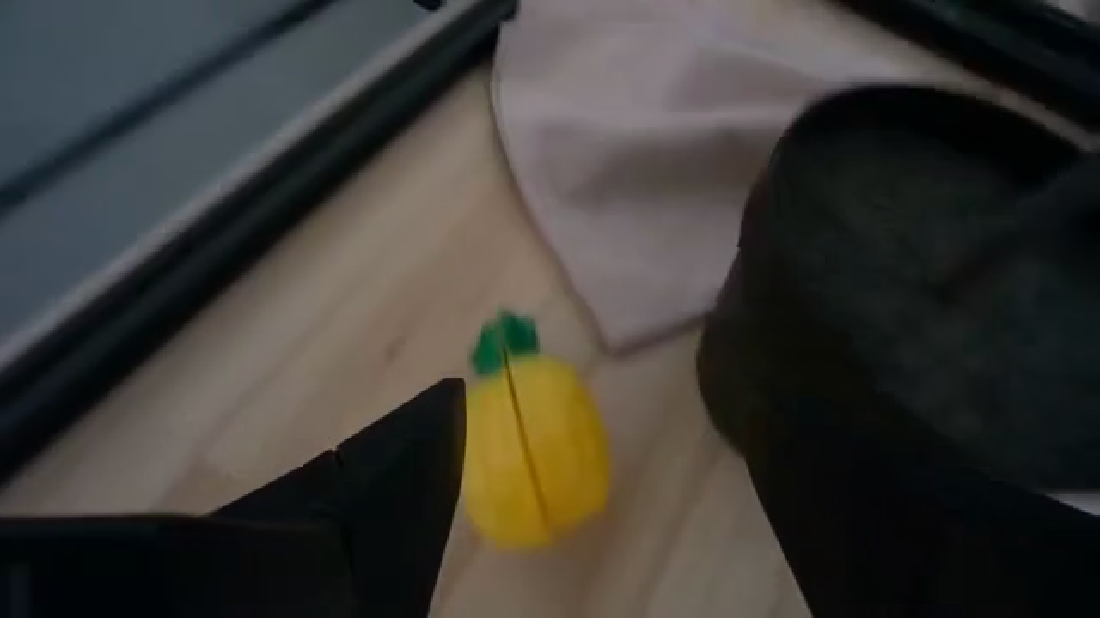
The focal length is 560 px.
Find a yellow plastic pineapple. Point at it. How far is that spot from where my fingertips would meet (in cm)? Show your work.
Where the fingertips would meet: pixel (605, 411), depth ≈ 11.0 cm
Yellow plastic pineapple: pixel (537, 478), depth ≈ 15.1 cm
Ahead = object depth − fingertip depth = 15.1 − 11.0 = 4.1 cm
Right of the fingertips ≈ -1.5 cm
Down from the fingertips ≈ 2.5 cm
Total distance = √(ahead² + right² + down²) = √(4.1² + (-1.5)² + 2.5²) = 5.0 cm
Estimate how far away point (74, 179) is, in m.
1.153
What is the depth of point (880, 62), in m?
0.328
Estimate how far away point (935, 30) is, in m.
0.339
